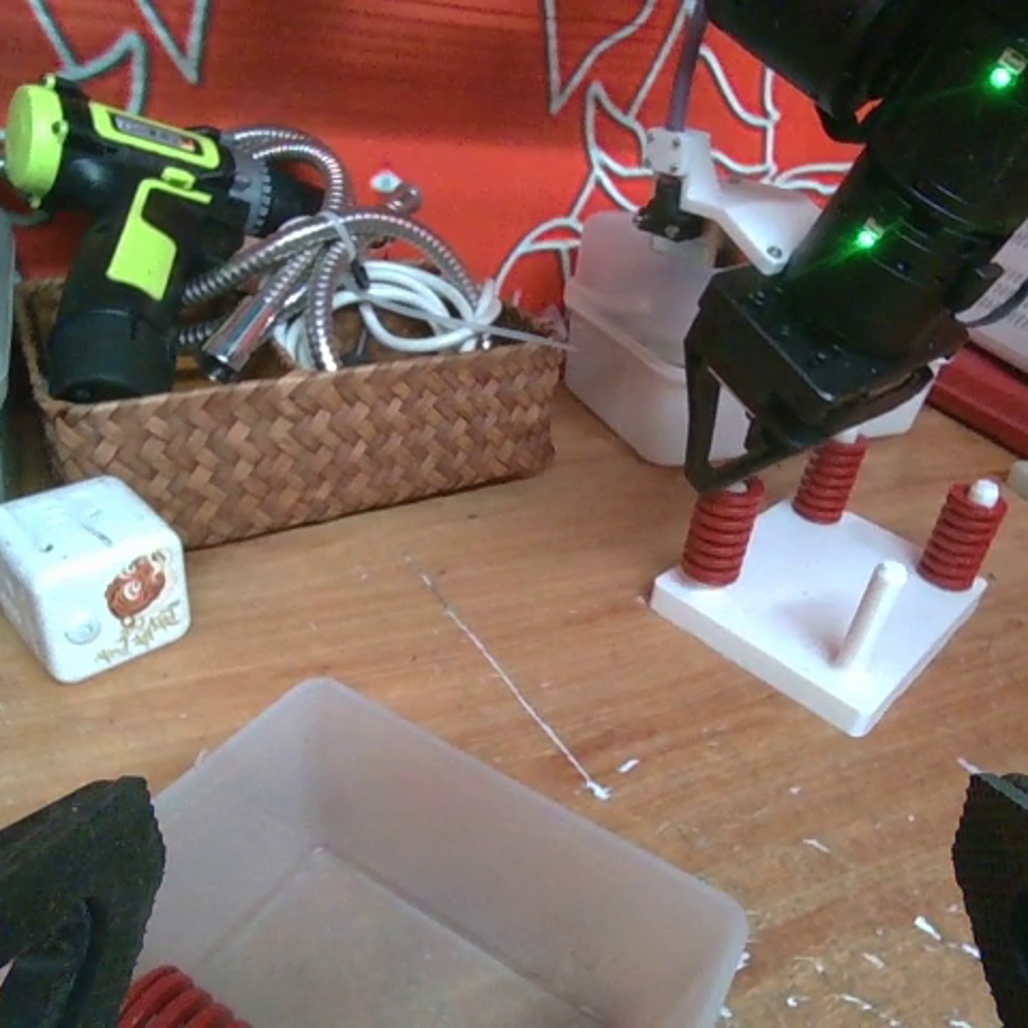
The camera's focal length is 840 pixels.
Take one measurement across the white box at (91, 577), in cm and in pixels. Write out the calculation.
Actual size: about 7.6 cm
Edges: (66, 487), (116, 664)
Apparent size = sqrt((116 - 66)^2 + (664 - 487)^2) = 184 px
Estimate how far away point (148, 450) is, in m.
0.367
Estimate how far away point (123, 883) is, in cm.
8.8
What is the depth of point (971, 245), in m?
0.258
